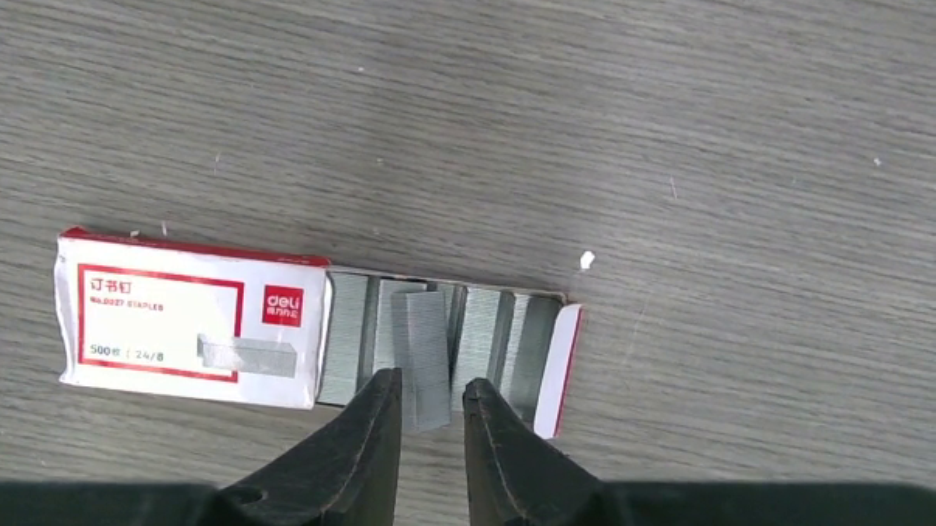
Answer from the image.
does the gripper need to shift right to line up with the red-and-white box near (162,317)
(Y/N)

N

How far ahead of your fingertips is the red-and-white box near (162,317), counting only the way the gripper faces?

18mm

